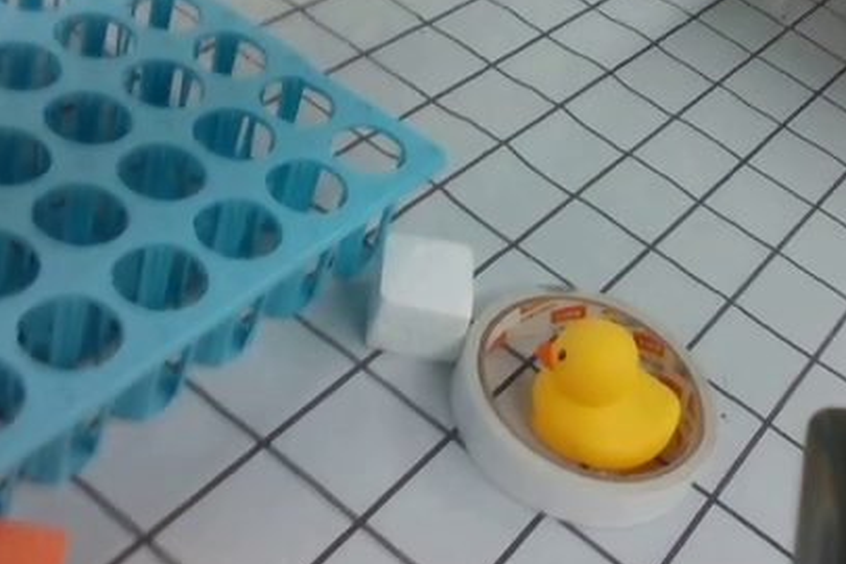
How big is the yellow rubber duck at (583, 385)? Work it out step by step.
Physical size ≈ 5.0 cm
Edges: (550, 341), (642, 463)
Size in pixels = √((642 - 550)² + (463 - 341)²) = 153 px
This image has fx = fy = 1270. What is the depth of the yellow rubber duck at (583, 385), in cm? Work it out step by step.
Depth = focal length × physical size / size in pixels = 1270 × 5.0 / 153 = 41.5 cm
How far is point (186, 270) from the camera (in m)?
0.389
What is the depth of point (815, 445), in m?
0.107
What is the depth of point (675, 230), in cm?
55.1
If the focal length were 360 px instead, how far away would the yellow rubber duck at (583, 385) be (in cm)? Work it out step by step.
Depth = focal length × physical size / size in pixels = 360 × 5.0 / 153 = 11.8 cm
